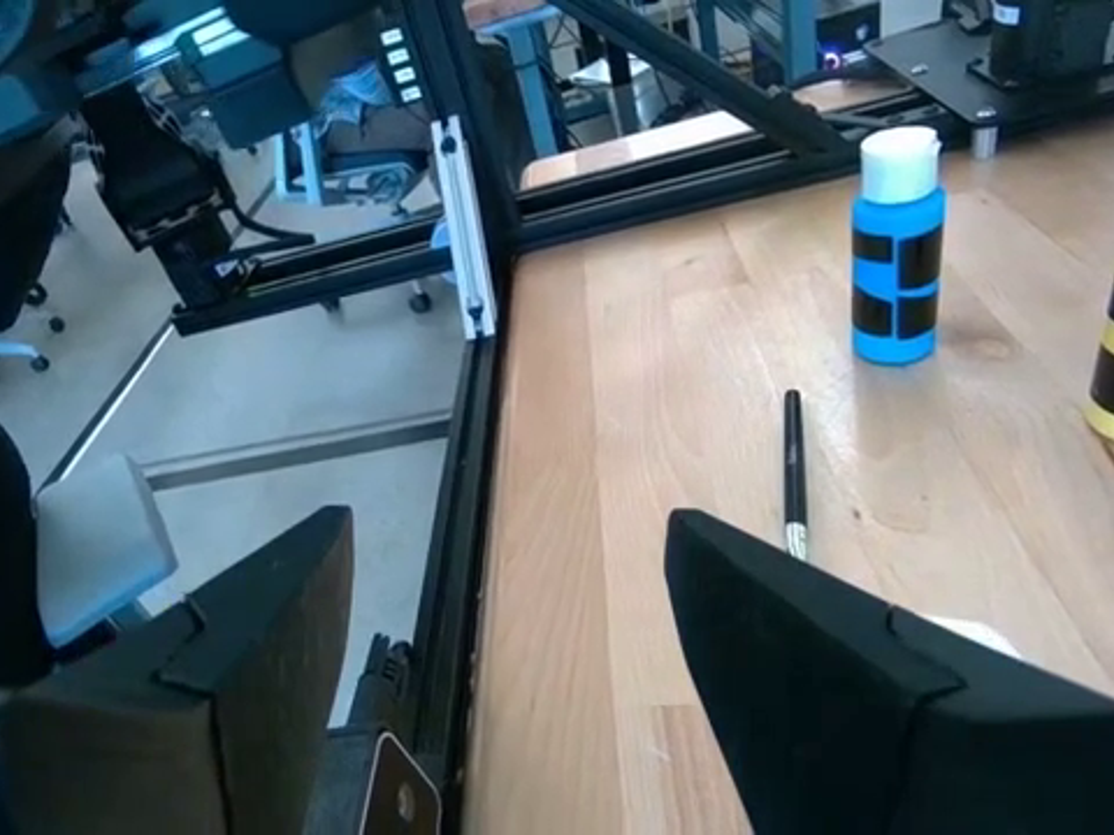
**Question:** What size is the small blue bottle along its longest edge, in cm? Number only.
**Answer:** 10.2

